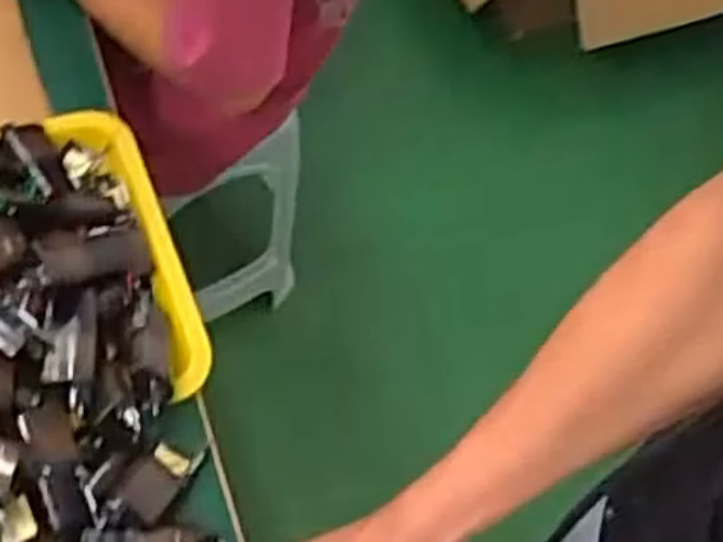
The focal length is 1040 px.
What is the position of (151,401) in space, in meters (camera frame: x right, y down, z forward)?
(-0.142, 0.088, 0.693)

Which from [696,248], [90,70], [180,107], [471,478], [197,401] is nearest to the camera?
[696,248]

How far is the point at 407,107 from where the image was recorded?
7.230 ft

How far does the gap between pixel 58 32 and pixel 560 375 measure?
615 millimetres

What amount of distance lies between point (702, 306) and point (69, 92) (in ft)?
2.051

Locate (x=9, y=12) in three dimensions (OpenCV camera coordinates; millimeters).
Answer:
(-323, -239, 914)

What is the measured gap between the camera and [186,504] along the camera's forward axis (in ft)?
2.375

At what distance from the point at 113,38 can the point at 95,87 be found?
0.064m

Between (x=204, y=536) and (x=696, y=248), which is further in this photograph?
(x=204, y=536)

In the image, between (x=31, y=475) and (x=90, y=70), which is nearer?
(x=31, y=475)

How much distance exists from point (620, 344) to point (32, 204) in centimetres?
43.1

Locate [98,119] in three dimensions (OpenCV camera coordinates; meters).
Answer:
(-0.215, -0.124, 0.827)

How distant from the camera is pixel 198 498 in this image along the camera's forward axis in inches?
28.58

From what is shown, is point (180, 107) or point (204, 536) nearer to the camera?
point (204, 536)

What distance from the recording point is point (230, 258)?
1.451m

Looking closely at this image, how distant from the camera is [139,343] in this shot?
0.730 metres

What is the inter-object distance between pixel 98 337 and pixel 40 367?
0.047 metres

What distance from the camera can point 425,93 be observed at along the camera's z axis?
7.190 feet

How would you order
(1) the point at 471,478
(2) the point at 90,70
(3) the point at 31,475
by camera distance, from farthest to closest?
(2) the point at 90,70 → (3) the point at 31,475 → (1) the point at 471,478

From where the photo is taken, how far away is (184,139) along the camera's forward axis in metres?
1.068

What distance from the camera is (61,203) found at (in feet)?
2.442

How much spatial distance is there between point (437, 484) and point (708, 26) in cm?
178.0

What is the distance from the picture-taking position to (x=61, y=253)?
712 millimetres
